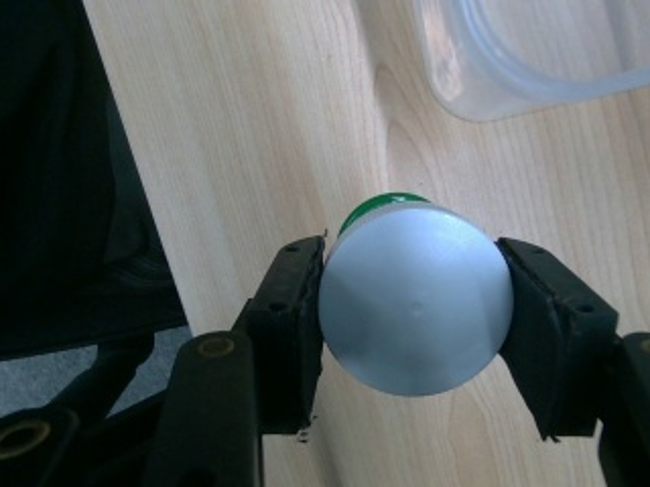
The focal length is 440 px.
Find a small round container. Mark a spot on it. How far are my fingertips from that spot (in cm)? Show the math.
Where the fingertips would meet: at (405, 268), depth ~ 11.2 cm
Small round container: at (415, 299), depth ~ 8.1 cm
Ahead = object depth - fingertip depth = 8.1 - 11.2 = -3.1 cm
Right of the fingertips ~ -0.1 cm
Down from the fingertips ~ 0.4 cm
Straight-line distance = sqrt(ahead**2 + right**2 + down**2) = sqrt((-3.1)**2 + (-0.1)**2 + 0.4**2) = 3.1 cm
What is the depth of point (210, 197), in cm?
23.0
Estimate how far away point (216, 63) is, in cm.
22.0
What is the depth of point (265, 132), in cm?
22.6
